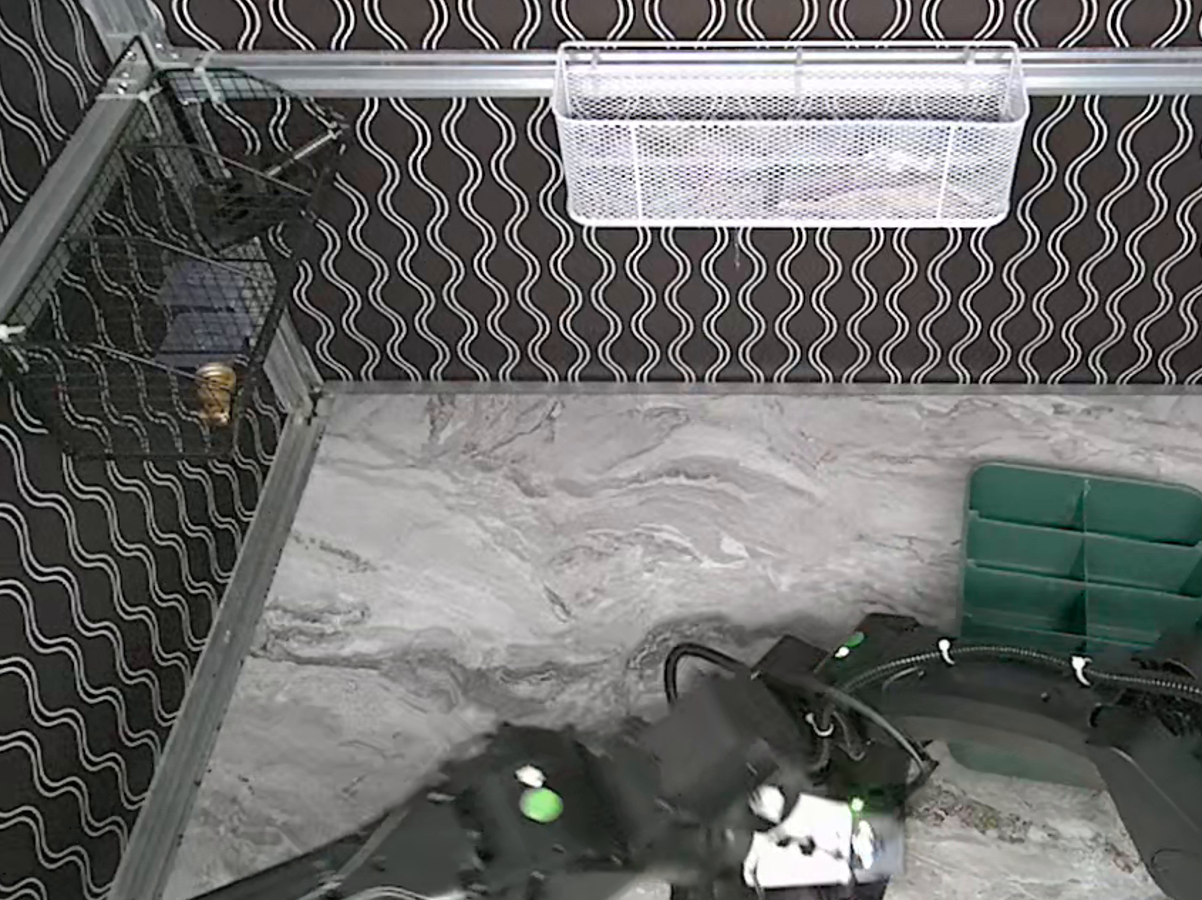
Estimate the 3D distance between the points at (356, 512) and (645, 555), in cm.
31.6
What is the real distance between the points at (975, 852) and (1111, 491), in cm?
37.7
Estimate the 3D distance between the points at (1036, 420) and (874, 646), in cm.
58.0
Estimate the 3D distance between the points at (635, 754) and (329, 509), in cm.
72.8
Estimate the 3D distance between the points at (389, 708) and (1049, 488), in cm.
66.4
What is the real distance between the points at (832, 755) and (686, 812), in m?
0.211
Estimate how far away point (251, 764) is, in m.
0.946
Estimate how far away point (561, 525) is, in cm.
111.0
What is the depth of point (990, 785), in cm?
93.0
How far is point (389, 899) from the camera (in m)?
0.453
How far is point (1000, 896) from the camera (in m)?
0.866
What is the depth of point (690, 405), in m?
1.221
